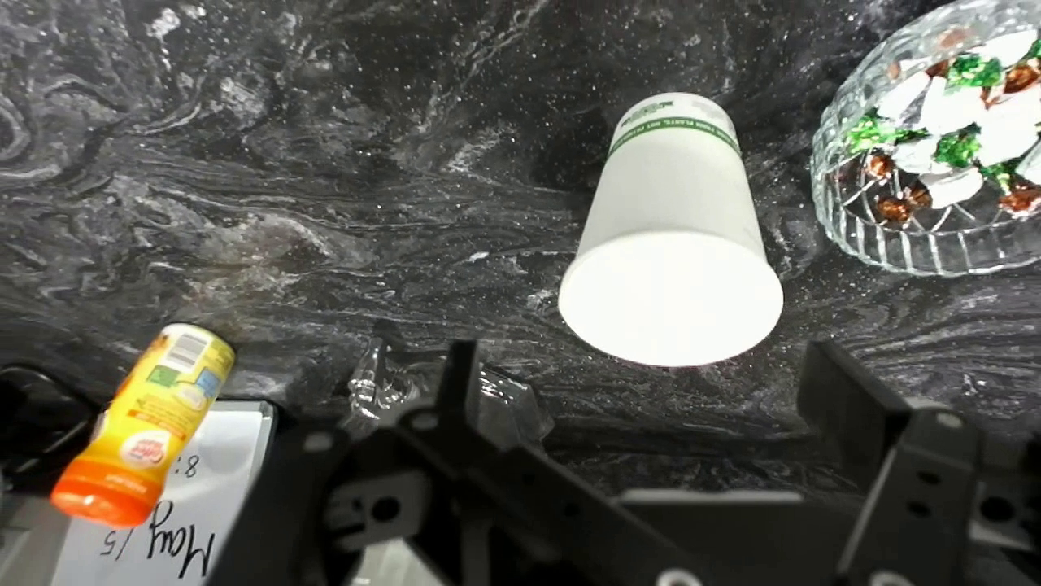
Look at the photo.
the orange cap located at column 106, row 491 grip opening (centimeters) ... 4.7
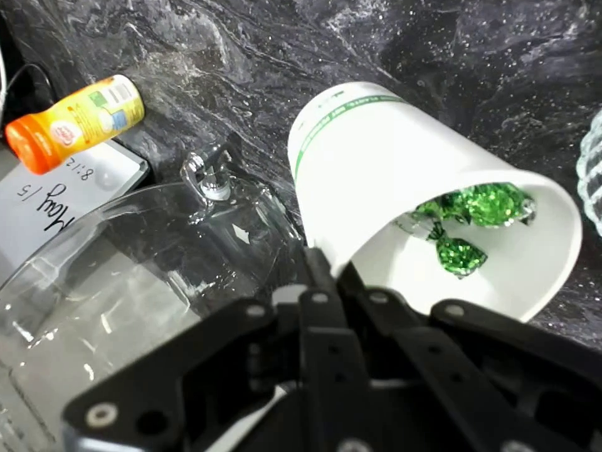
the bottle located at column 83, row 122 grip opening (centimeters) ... 7.0
